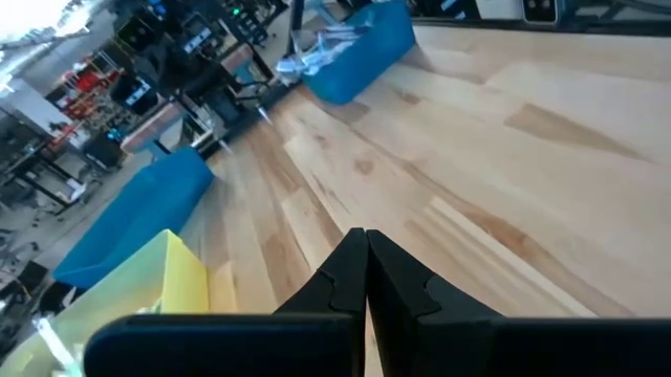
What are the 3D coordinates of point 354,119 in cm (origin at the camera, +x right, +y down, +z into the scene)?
(2.5, -10.2, 48.5)

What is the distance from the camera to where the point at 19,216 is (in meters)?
4.956

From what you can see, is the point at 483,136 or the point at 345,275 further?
the point at 483,136

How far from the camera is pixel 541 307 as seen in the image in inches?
7.78

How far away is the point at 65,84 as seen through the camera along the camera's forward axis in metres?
4.583

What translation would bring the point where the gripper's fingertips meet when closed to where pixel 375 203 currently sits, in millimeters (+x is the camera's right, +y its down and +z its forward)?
(28, -7, 231)

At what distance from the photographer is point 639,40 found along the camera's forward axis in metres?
0.295

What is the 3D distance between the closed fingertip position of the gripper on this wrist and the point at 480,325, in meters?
0.070

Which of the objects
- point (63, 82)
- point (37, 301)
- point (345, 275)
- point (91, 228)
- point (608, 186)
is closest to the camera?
point (345, 275)

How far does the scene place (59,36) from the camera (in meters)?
4.362

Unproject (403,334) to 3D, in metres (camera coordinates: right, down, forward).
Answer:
(0.013, 0.029, 0.067)

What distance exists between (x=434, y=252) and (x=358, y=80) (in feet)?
1.129

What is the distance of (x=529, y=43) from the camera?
379 millimetres

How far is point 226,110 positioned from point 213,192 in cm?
20.7

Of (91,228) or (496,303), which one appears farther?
(91,228)

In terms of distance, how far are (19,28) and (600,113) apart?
6.017m

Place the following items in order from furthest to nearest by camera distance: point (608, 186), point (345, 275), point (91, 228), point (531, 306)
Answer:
point (91, 228), point (608, 186), point (531, 306), point (345, 275)

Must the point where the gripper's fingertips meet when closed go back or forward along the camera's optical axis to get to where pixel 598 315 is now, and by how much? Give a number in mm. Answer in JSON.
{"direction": "forward", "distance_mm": 71}

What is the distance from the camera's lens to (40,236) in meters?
4.820

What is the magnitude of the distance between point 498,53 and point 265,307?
1.264 ft

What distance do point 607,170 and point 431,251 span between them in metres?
0.133

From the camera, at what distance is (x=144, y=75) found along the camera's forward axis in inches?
19.56

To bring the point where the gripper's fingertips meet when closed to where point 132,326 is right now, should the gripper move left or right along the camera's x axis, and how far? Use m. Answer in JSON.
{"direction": "left", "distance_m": 0.031}

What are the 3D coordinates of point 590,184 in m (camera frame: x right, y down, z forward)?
(0.174, -0.004, 0.231)

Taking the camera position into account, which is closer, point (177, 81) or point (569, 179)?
point (569, 179)

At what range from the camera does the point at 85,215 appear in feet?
14.677

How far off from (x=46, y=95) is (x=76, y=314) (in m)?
5.651
